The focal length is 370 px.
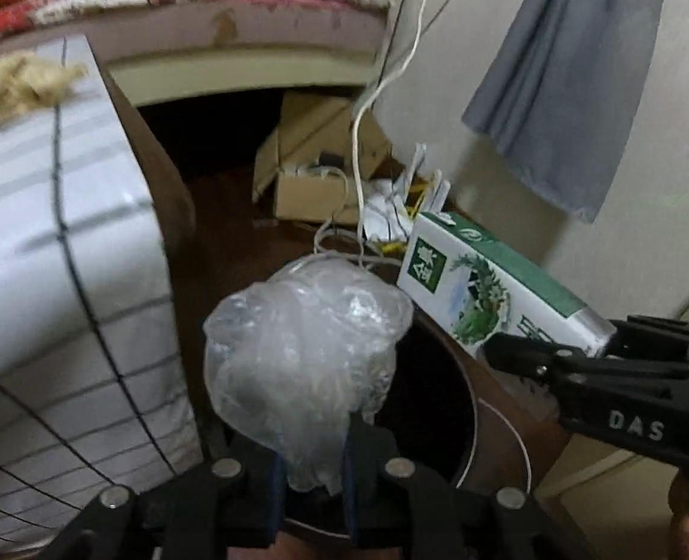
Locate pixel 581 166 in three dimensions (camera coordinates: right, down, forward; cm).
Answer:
(36.8, -17.9, 46.0)

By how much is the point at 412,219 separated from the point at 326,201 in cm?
22.0

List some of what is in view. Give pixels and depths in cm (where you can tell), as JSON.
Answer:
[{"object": "dark round bin", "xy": [442, 393], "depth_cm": 35.4}, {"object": "crumpled clear plastic bag", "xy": [304, 344]}, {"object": "carton", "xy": [488, 289], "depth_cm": 17.3}, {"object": "beige wad", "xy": [18, 84]}]

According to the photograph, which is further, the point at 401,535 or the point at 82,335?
the point at 82,335

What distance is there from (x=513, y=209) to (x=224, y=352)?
0.825 meters

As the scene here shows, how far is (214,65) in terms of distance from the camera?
603 mm

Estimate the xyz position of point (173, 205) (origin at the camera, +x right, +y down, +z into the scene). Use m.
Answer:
(-0.058, -0.026, 0.114)

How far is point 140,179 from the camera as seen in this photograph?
10.5 cm

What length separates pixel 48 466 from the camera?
133 millimetres

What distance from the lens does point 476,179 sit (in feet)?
2.715

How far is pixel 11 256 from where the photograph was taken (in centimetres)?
7.5

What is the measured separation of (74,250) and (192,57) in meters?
0.660

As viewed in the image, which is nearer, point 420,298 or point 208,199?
point 420,298

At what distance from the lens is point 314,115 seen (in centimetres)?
89.2

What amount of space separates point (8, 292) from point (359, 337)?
0.112 metres

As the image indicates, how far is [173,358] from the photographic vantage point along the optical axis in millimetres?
148

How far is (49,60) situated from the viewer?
23.5cm

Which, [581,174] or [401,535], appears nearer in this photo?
[401,535]
